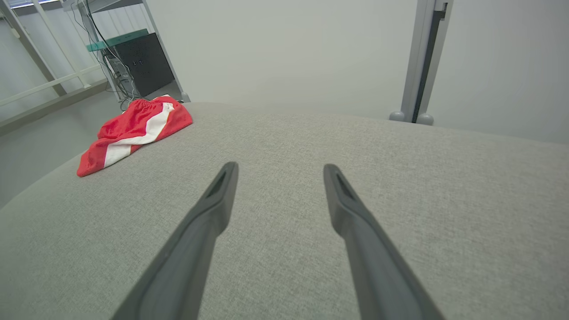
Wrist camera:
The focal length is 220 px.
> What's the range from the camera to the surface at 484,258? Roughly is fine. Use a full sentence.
From where the picture was taken, the surface at 484,258 is about 16 cm away.
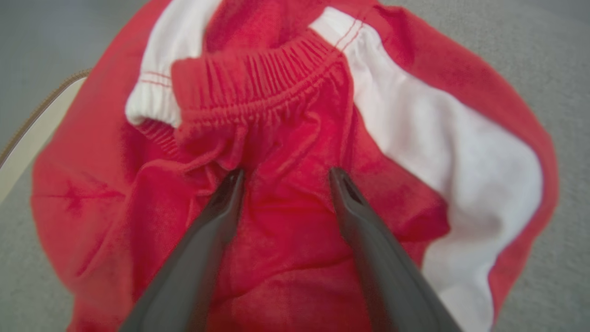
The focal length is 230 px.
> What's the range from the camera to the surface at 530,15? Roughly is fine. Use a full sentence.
From where the picture was taken, the surface at 530,15 is about 11 cm away.
